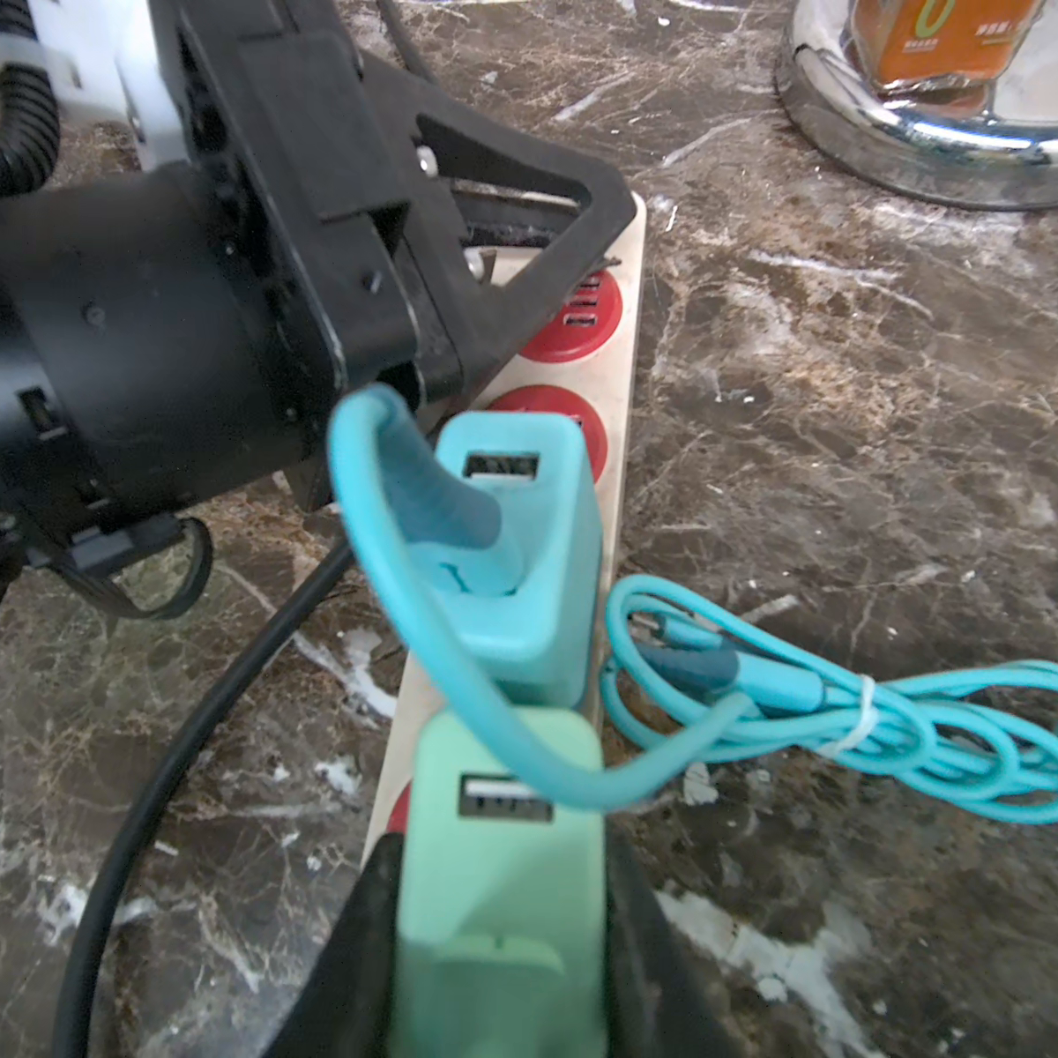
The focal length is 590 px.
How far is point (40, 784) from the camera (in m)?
0.168
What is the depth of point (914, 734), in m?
0.125
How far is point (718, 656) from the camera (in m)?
0.124
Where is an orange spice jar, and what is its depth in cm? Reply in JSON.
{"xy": [927, 46], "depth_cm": 18.6}
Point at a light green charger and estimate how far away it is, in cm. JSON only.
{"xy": [504, 883], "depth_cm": 7.3}
